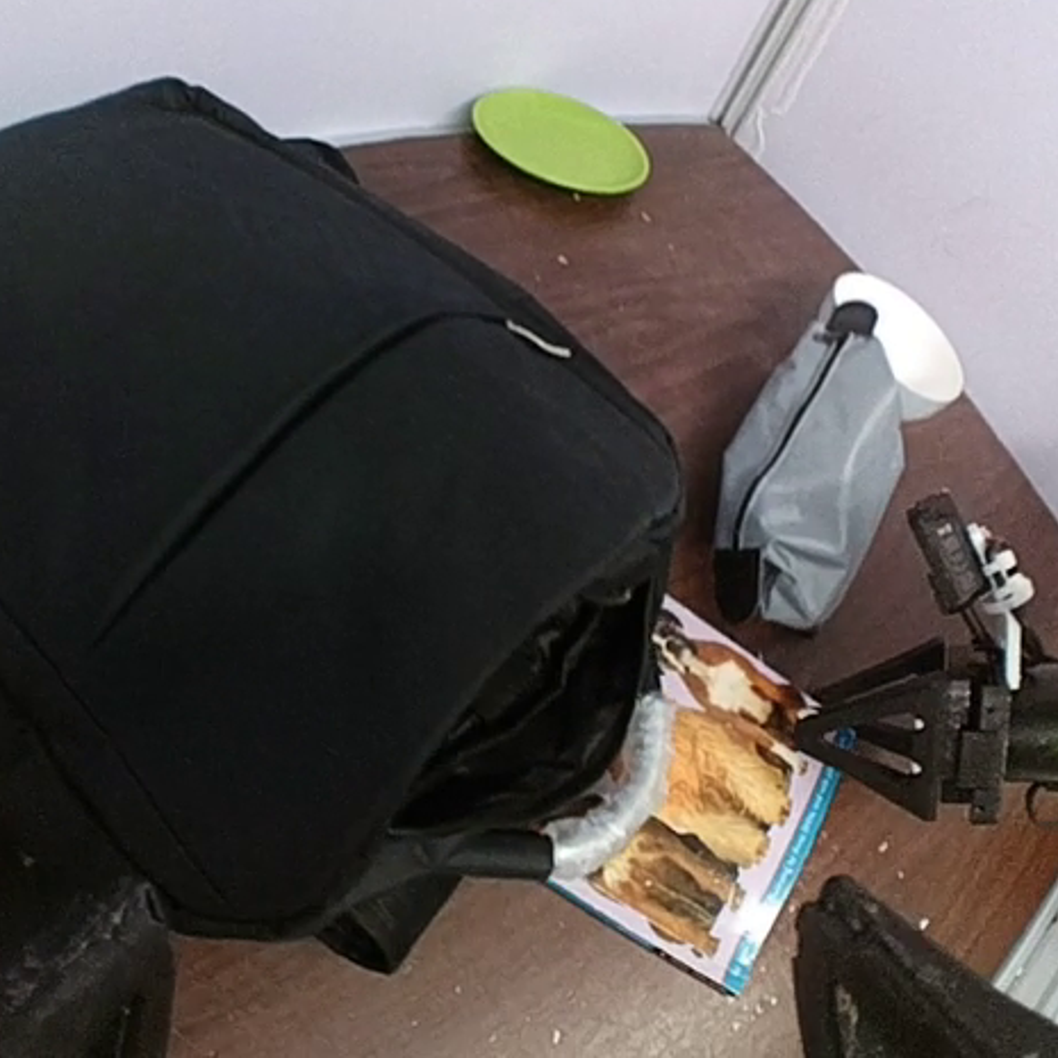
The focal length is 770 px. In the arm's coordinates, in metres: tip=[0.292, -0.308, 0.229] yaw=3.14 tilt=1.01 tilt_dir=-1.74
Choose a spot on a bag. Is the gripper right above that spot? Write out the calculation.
Bag: pixel (187, 469)
Spot straight below the gripper: (354, 951)
Gap right in the picture ≈ -0.072 m
Gap up in the picture ≈ 0.136 m
Picture right, in the arm's axes = (cos(yaw), sin(yaw)) = (cos(3.14), sin(3.14)) = (-1.000, 0.002)
Picture up, in the arm's axes = (-sin(yaw), cos(yaw)) = (-0.002, -1.000)
Move = gap right * picture right + gap up * picture up = -0.072 * (-1.000, 0.002) + 0.136 * (-0.002, -1.000) = (0.072, -0.136) m
Target = tip + move = (0.292, -0.308) + (0.072, -0.136) = (0.364, -0.444) m
Distance to move = sqrt(0.072^2 + (-0.136)^2) = 0.154 m
Lined up (within 0.02 m)? 0.154 >= 0.02, so no
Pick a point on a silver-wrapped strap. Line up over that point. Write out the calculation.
Silver-wrapped strap: pixel (617, 815)
Spot straight below the gripper: (354, 951)
Gap right in the picture ≈ 0.100 m
Gap up in the picture ≈ 0.055 m
Picture right, in the arm's axes = (cos(yaw), sin(yaw)) = (cos(3.14), sin(3.14)) = (-1.000, 0.002)
Picture up, in the arm's axes = (-sin(yaw), cos(yaw)) = (-0.002, -1.000)
Move = gap right * picture right + gap up * picture up = 0.100 * (-1.000, 0.002) + 0.055 * (-0.002, -1.000) = (-0.100, -0.055) m
Target = tip + move = (0.292, -0.308) + (-0.100, -0.055) = (0.192, -0.363) m
Distance to move = sqrt((-0.100)^2 + (-0.055)^2) = 0.114 m
Lined up before the move (within 0.02 m)? 0.114 >= 0.02, so no
